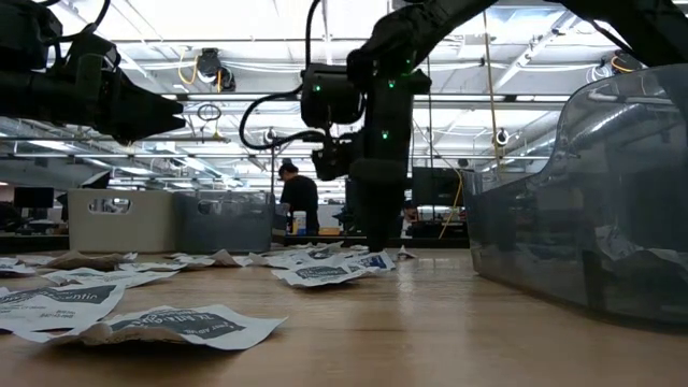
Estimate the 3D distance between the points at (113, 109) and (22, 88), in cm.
10.6
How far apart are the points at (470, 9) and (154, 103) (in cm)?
39.5
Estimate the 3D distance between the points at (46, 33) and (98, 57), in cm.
13.1
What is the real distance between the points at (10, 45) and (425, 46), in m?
0.470
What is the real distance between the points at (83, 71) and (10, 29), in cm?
12.7
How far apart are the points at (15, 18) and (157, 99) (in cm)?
16.7
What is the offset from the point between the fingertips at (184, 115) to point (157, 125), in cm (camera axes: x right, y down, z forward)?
-4.6, 0.9, 1.8
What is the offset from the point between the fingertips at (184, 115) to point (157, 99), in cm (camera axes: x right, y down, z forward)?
-1.0, -0.8, -4.9
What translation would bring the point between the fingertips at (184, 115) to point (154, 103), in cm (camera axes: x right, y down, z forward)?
-1.3, -0.3, -5.1
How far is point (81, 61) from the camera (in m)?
0.351
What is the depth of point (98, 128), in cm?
44.0
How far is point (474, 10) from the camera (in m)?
0.432
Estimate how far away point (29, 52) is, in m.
0.405
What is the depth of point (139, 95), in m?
0.411
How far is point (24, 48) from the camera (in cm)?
39.4
